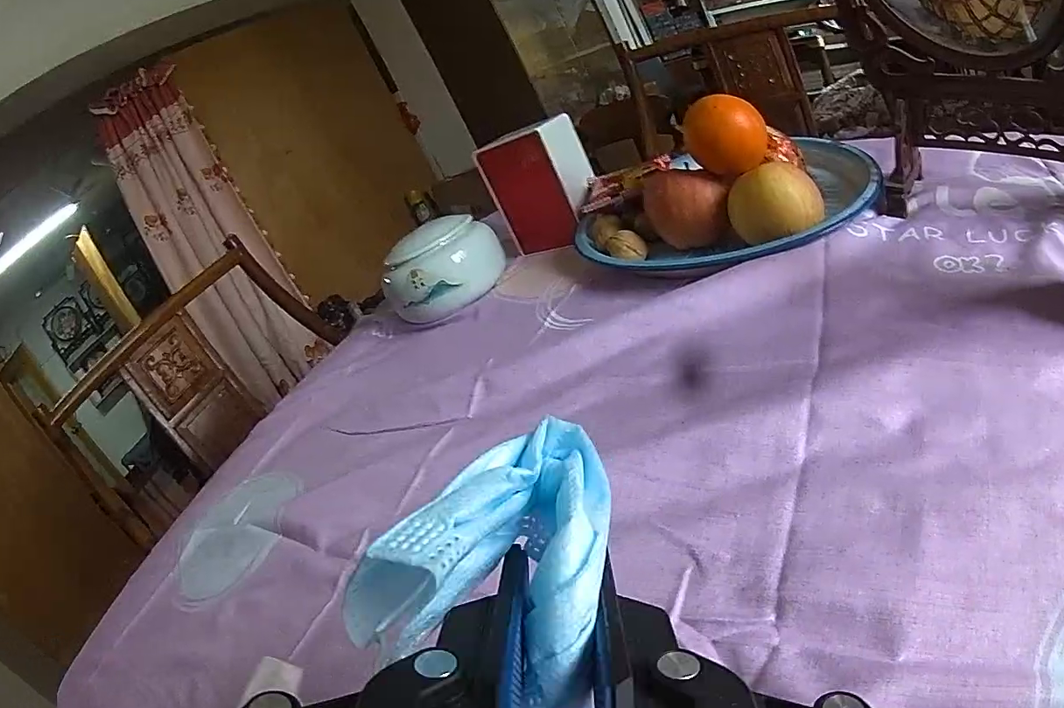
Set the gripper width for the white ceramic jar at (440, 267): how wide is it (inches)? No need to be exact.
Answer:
~5 inches.
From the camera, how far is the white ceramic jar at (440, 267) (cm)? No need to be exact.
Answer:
~52 centimetres.
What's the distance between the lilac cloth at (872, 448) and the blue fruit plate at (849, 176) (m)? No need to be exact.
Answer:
~0.36 metres.
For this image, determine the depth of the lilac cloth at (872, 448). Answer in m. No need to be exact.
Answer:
~0.22 metres.
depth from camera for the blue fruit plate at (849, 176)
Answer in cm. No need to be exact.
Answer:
~43 centimetres.
